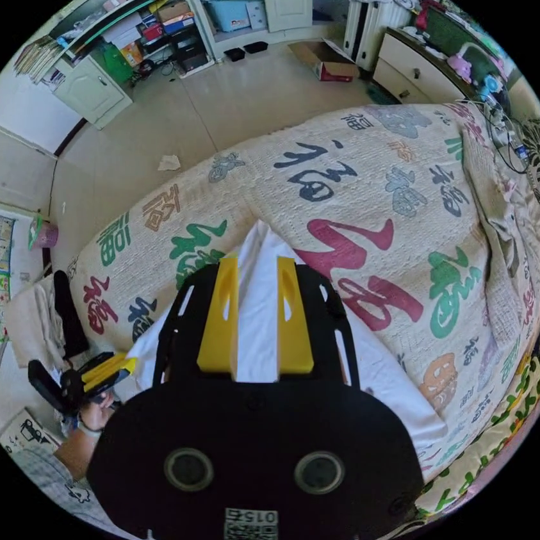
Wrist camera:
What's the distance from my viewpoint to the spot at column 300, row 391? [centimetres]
The camera is 4.9 centimetres from the spot at column 300, row 391.
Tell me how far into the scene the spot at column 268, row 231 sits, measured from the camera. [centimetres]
24.7 centimetres, roughly.
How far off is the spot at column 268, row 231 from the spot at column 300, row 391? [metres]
Roughly 0.218 metres.
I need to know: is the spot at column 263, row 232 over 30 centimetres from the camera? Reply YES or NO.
NO
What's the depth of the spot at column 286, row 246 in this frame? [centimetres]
I'd say 24.1 centimetres.
